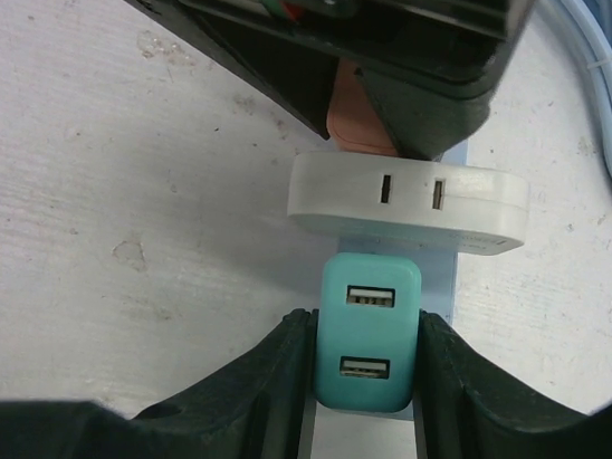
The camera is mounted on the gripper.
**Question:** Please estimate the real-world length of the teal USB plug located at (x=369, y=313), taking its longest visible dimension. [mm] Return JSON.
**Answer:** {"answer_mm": 40}

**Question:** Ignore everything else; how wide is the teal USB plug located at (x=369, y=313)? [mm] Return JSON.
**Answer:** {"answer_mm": 26}

